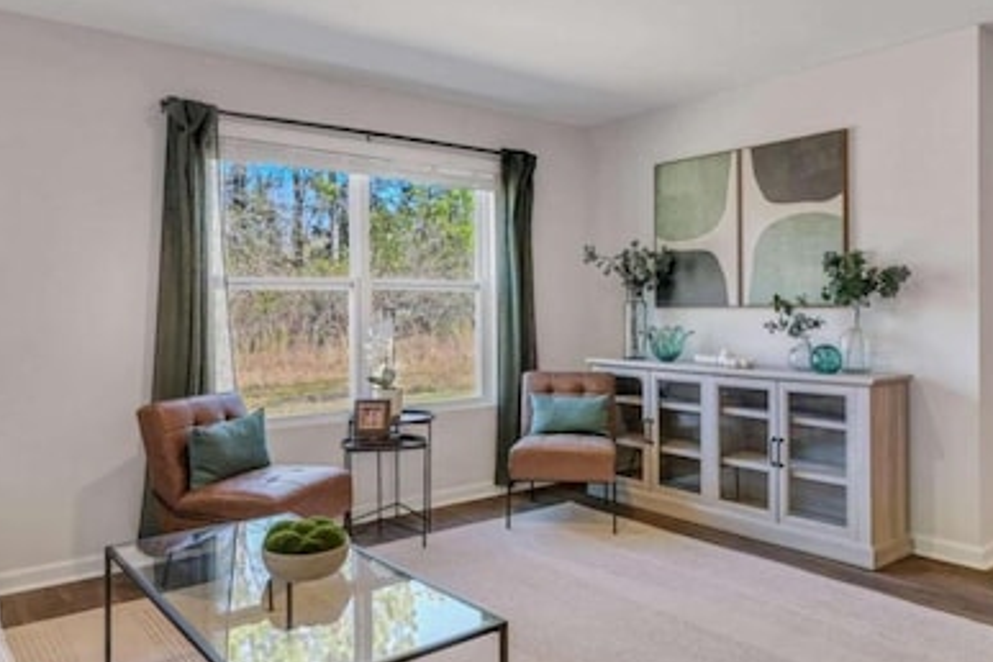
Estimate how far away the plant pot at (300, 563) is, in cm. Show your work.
Endpoints: (263, 561), (348, 556)
True size ≈ 23.0 cm
Apparent size = √((348 − 263)² + (561 − 556)²) = 85 px
Focal length ≈ 770 px
Depth = focal length × true size / apparent size = 770 × 23.0 / 85 = 208.4 cm
